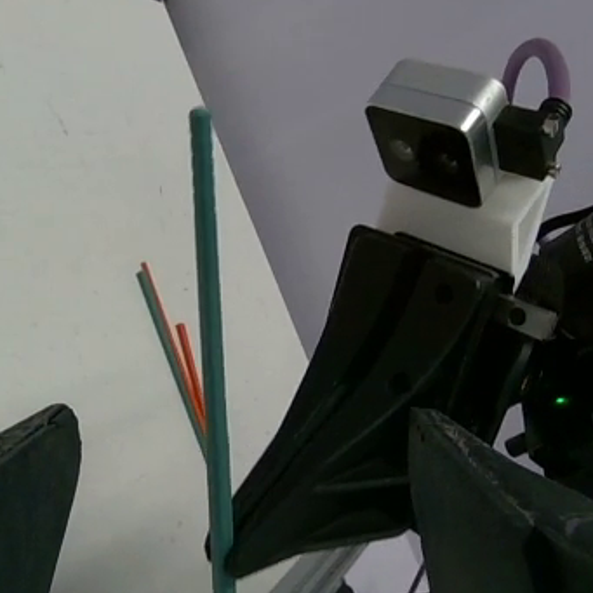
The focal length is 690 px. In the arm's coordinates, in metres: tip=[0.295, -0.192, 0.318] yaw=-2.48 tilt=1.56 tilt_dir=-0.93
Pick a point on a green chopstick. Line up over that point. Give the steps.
Green chopstick: pixel (218, 459)
Going straight down, the gripper lands: left of the picture
Error right in the picture ~ 0.041 m
Error up in the picture ~ 0.021 m
Picture right, in the arm's axes = (cos(yaw), sin(yaw)) = (cos(-2.48), sin(-2.48)) = (-0.789, -0.614)
Picture up, in the arm's axes = (-sin(yaw), cos(yaw)) = (0.614, -0.789)
Move = error right * picture right + error up * picture up = 0.041 * (-0.789, -0.614) + 0.021 * (0.614, -0.789) = (-0.019, -0.042) m
New position = tip + move = (0.295, -0.192) + (-0.019, -0.042) = (0.276, -0.234) m
Distance to move = sqrt((-0.019)**2 + (-0.042)**2) = 0.046 m
Already lined up (within 0.02 m)? 0.046 >= 0.02, so no
